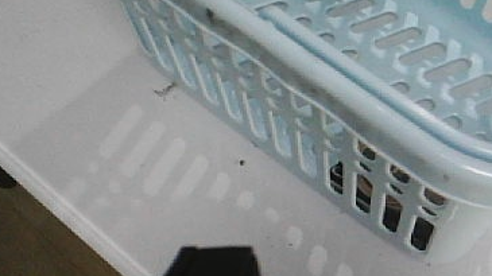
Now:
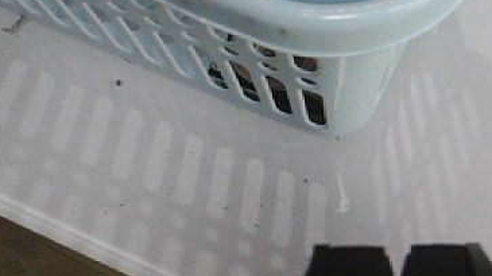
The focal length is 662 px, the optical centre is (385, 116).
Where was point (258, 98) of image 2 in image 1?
[368, 210]
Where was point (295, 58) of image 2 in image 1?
[427, 191]
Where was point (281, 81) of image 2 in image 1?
[400, 203]
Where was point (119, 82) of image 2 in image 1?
[242, 162]
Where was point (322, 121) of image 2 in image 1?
[422, 247]
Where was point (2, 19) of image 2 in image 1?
[154, 81]
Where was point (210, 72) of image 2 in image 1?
[332, 175]
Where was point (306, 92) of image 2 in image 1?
[421, 219]
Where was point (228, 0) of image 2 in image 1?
[404, 138]
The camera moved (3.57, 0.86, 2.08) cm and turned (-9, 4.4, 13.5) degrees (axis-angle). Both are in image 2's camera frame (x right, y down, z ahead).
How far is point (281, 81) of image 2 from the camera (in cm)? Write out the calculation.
In image 1: (400, 203)
Lens distortion: small
Without the rotation = (400, 203) rotated by (9, -4.4, -13.5) degrees = (357, 100)
Disparity in x = 357 - 281 = 76 px
Pixels from centre = 357 - 385 = -28 px
Depth = (focal length · move right - pixels from centre · move ahead) / disparity = (662 · 3.57 - (-28) · 2.08) / 76 = (2363.34 - (-58.24)) / 76 = 2421.58 / 76 = 31.9 cm
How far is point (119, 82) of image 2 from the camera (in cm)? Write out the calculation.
In image 1: (242, 162)
Lens distortion: small
Without the rotation = (242, 162) rotated by (9, -4.4, -13.5) degrees = (191, 97)
Disparity in x = 191 - 119 = 72 px
Pixels from centre = 191 - 385 = -194 px
Depth = (focal length · move right - pixels from centre · move ahead) / disparity = (662 · 3.57 - (-194) · 2.08) / 72 = (2363.34 - (-403.52)) / 72 = 2766.86 / 72 = 38.4 cm
